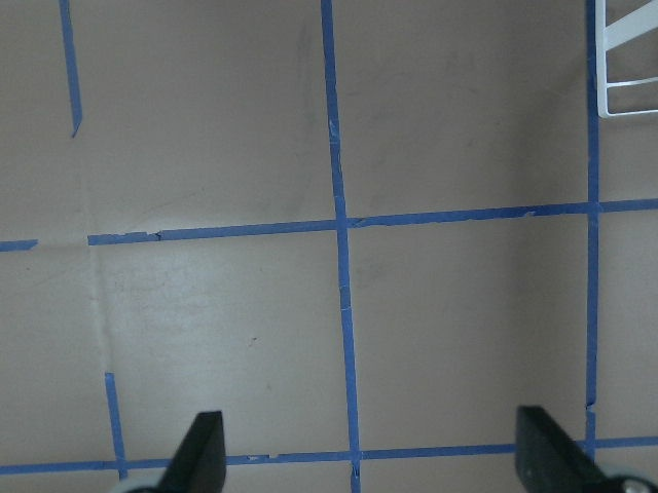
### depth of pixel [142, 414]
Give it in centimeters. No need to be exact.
Around 50cm.

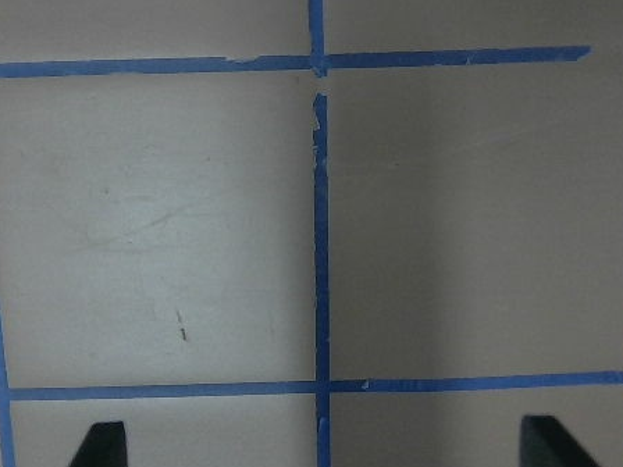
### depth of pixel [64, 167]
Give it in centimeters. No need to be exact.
Around 44cm.

